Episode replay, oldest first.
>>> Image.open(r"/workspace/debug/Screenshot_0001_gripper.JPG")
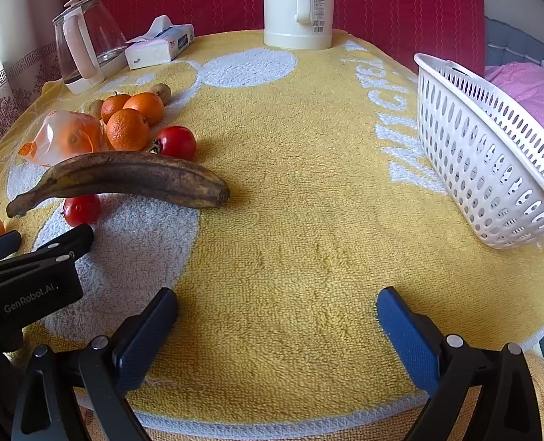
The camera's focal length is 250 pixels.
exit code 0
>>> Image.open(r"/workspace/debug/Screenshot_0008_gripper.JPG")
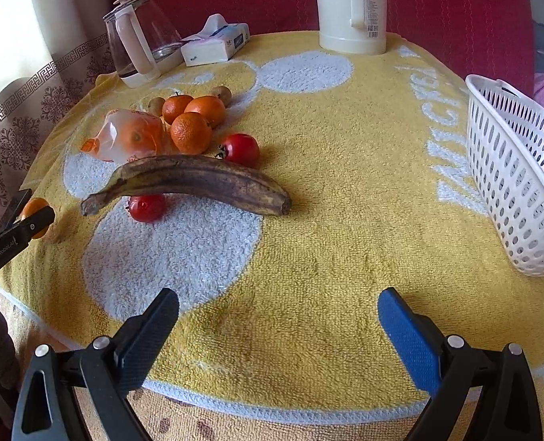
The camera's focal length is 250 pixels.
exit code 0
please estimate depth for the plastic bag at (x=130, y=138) About 183 mm.
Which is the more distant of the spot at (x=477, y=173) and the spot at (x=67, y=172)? Farther: the spot at (x=67, y=172)
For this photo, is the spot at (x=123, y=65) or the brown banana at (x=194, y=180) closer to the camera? It looks like the brown banana at (x=194, y=180) is nearer.
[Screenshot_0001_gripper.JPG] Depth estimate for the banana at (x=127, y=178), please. Roughly 126 mm.
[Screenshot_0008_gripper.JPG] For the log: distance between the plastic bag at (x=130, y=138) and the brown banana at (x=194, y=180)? Around 93 mm, point to point.
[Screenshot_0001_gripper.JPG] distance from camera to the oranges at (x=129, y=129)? 157 mm or so.
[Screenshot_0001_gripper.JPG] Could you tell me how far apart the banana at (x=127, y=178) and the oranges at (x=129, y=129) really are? About 61 mm.
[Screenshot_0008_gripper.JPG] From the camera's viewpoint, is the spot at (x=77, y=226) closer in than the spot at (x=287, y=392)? no
